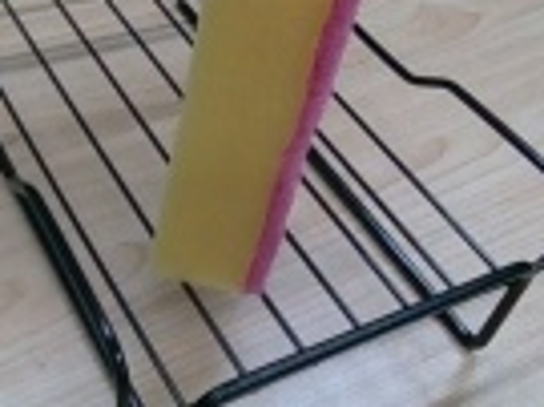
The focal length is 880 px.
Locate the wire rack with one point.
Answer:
[263,284]

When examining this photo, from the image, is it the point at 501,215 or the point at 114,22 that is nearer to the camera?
the point at 501,215

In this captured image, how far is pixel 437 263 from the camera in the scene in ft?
0.99

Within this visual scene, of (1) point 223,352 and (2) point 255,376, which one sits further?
(1) point 223,352

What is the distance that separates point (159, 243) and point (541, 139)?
0.20 meters

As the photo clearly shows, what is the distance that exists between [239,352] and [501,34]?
224 mm

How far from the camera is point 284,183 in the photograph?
0.20 meters

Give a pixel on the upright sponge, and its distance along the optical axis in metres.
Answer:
(276, 18), 0.169 metres

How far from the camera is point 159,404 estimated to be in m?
0.24

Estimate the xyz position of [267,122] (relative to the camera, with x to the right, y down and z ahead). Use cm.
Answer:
(-0.2, -1.7, 18.8)

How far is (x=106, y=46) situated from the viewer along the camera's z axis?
1.137 feet

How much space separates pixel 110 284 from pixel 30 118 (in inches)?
3.13

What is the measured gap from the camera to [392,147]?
1.116ft

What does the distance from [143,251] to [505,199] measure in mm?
139

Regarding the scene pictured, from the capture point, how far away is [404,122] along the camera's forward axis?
1.156 feet

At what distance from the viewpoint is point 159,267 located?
22.7cm

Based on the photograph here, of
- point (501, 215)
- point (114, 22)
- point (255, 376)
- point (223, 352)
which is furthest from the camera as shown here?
point (114, 22)

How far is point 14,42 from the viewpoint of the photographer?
336mm

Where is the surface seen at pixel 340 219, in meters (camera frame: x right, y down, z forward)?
(0.022, 0.005, 0.307)
